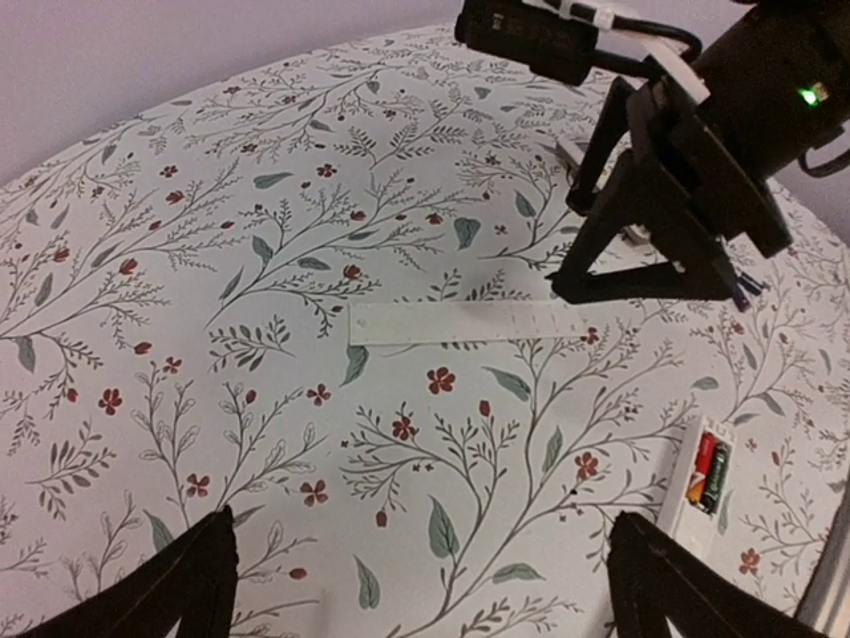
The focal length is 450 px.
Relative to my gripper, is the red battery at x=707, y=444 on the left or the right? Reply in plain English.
Pretty sure it's right.

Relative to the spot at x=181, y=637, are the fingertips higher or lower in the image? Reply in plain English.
The fingertips are higher in the image.

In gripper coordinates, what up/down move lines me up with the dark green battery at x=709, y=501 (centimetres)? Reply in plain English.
It's 9cm down in the gripper's frame.

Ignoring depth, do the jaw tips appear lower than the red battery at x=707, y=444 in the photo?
Yes.

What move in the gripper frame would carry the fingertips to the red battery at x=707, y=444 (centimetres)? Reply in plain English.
It's 16cm to the right, 7cm down and 10cm forward in the gripper's frame.

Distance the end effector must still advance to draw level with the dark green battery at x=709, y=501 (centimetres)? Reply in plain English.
Still 7cm.

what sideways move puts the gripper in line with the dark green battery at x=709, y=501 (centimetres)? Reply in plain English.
Roughly 16cm to the right.

